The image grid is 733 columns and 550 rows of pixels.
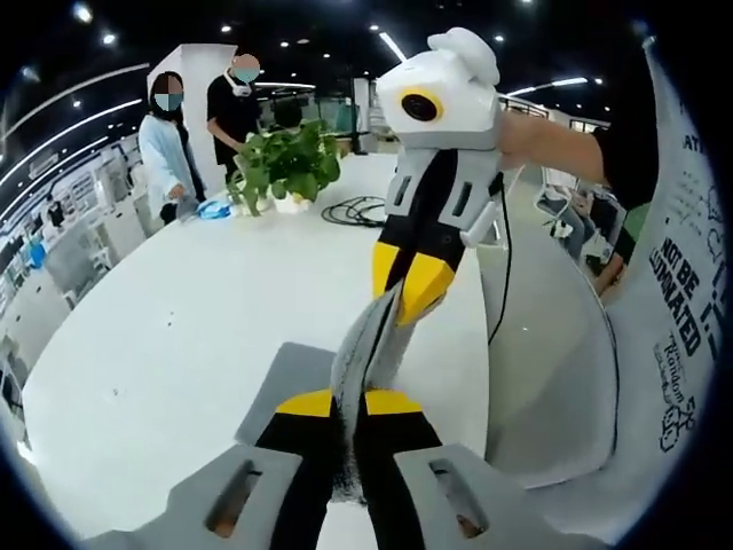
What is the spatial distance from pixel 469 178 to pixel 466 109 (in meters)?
0.046

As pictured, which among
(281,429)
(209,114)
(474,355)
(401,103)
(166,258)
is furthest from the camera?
(209,114)

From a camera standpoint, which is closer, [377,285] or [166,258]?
[377,285]

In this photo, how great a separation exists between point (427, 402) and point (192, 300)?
0.502 metres

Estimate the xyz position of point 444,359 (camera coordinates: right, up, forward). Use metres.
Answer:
(0.132, -0.123, 0.341)

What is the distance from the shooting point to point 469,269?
0.516m

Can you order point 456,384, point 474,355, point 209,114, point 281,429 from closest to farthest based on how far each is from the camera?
point 281,429 → point 456,384 → point 474,355 → point 209,114

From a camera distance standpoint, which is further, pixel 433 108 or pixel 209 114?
pixel 209 114

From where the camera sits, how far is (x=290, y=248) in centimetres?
59.6

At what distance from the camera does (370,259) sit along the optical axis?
1.800 feet

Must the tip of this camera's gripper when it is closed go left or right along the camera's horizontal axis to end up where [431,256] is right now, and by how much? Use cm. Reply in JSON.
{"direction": "right", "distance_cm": 4.6}

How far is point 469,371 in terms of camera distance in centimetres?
32.0

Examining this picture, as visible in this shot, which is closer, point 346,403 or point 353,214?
point 346,403

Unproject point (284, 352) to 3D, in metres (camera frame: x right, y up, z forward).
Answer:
(-0.116, -0.114, 0.355)

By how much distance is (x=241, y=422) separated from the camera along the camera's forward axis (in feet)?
0.848

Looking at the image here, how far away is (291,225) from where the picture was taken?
703mm

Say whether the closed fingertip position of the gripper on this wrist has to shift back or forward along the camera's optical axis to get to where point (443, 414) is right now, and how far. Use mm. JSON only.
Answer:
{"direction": "forward", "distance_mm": 148}

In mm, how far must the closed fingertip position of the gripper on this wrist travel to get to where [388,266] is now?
71

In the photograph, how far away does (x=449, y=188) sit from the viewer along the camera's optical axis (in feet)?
0.520

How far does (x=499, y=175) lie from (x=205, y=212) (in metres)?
0.985

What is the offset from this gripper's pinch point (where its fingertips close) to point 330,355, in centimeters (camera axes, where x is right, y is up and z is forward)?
(-4.0, -6.5, 22.7)

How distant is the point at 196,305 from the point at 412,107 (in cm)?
52.2

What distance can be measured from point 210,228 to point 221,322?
501 mm

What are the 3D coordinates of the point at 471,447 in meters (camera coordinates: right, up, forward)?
(0.142, -0.213, 0.228)

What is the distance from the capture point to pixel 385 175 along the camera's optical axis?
3.653 ft

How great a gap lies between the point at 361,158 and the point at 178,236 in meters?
1.197

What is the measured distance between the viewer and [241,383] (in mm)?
308
